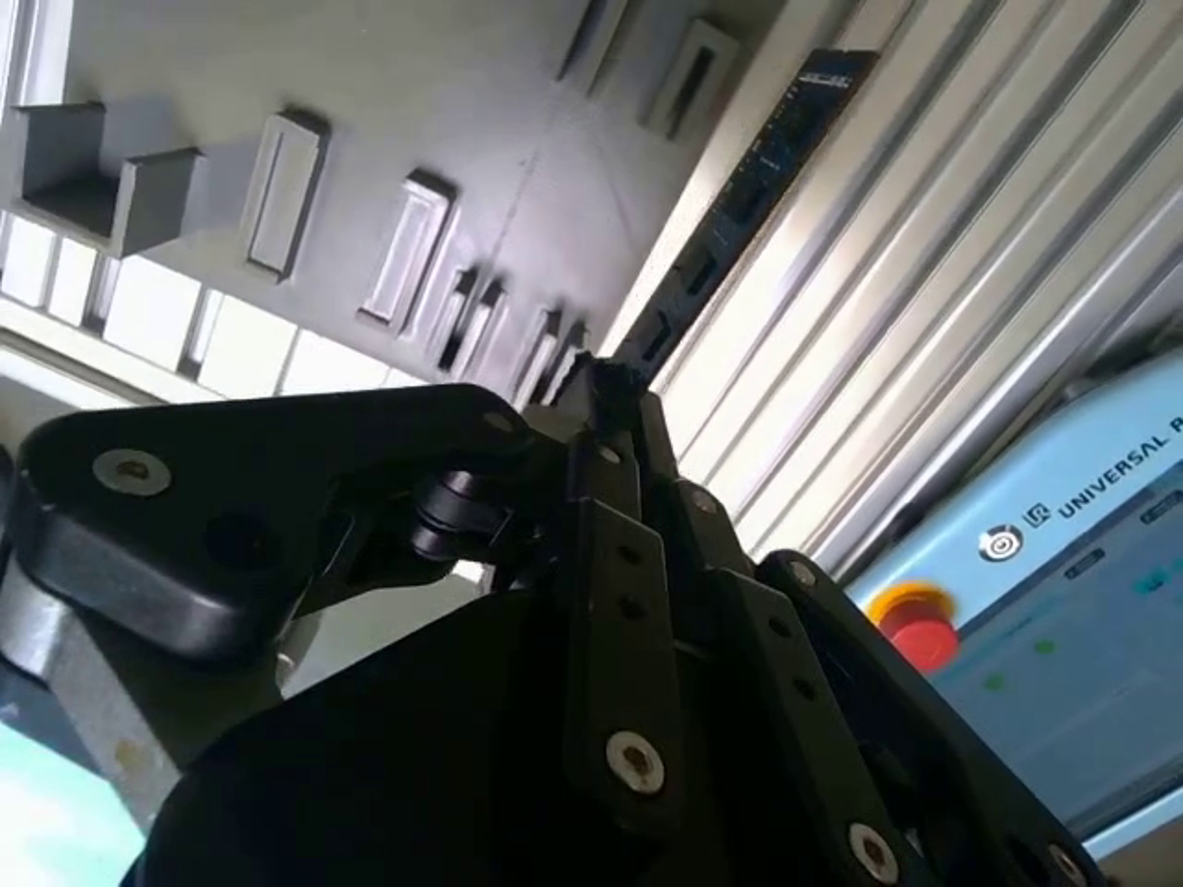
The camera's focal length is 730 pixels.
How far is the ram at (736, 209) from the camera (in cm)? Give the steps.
Physical span ≈ 7.1 cm
Edge pixels: (629, 363), (847, 52)
Apparent span = √((847 − 629)² + (363 − 52)²) = 380 px
Depth = focal length × physical span ÷ apparent span = 730 × 7.1 ÷ 380 = 13.6 cm
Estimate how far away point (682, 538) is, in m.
0.11
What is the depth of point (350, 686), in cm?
6.6
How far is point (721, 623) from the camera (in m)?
0.09
